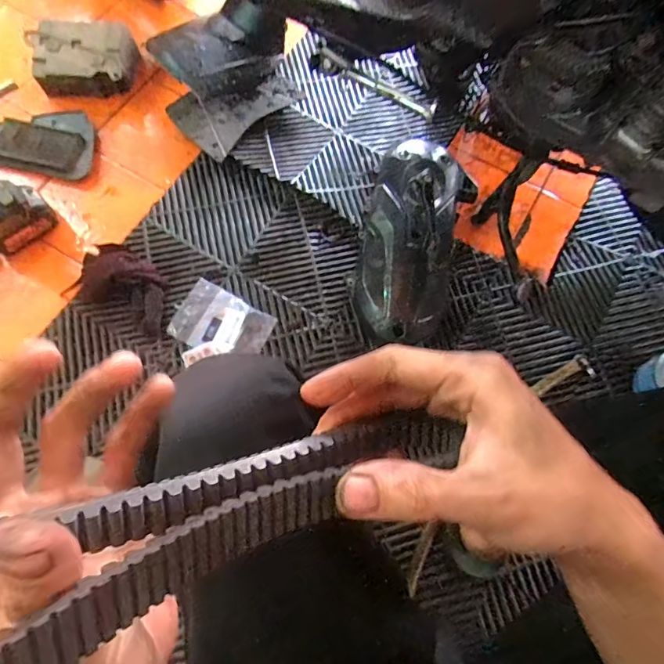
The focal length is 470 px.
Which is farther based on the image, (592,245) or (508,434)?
(592,245)

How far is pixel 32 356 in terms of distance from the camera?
195 millimetres

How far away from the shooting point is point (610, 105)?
636 millimetres

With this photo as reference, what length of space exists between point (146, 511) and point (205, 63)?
0.932 m

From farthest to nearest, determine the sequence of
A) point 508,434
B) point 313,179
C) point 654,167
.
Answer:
point 313,179, point 654,167, point 508,434

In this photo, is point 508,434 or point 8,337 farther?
point 8,337

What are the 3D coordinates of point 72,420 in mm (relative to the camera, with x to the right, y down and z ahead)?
(-121, 41, 217)

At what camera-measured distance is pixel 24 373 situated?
0.194 m

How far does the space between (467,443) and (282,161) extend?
79.4 centimetres

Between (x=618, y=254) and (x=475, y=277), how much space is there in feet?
0.957

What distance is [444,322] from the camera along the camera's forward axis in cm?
79.4

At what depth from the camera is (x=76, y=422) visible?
8.56 inches

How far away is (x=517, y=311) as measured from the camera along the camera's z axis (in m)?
0.811

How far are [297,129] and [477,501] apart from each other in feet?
2.932

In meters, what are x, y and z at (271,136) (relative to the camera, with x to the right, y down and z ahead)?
(-0.119, -0.382, 0.912)

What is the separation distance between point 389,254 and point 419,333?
0.448ft

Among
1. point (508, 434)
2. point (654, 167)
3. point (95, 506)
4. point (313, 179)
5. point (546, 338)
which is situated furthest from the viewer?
point (313, 179)

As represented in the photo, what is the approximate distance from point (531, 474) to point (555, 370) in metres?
0.653

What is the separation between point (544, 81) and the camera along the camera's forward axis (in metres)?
0.616

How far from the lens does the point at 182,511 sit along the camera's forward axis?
0.620ft

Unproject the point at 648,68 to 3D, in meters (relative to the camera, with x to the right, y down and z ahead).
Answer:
(0.382, -0.318, 0.562)

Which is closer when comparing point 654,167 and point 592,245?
point 654,167

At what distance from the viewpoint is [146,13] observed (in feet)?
3.406
